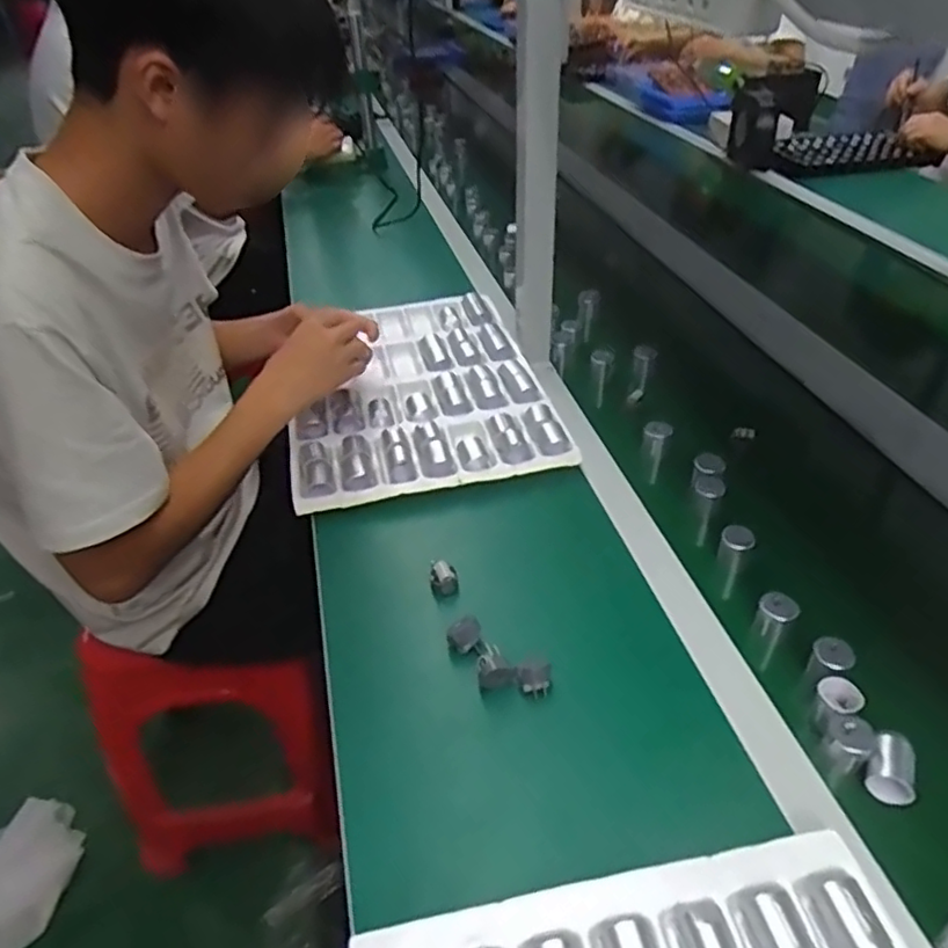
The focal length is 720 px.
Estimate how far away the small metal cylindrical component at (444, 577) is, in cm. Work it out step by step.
Edges: (443, 560), (443, 598)
Real size: about 3.6 cm
Size in pixels = 598 - 560 = 38 px
Distance from the camera = focal length * real size / size in pixels = 720 * 3.6 / 38 = 68.2 cm
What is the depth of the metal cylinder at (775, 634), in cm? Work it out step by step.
Edges: (794, 600), (756, 668)
Real size: about 6.8 cm
Size in pixels = sqrt((794 - 756)^2 + (668 - 600)^2) = 78 px
Distance from the camera = focal length * real size / size in pixels = 720 * 6.8 / 78 = 62.8 cm
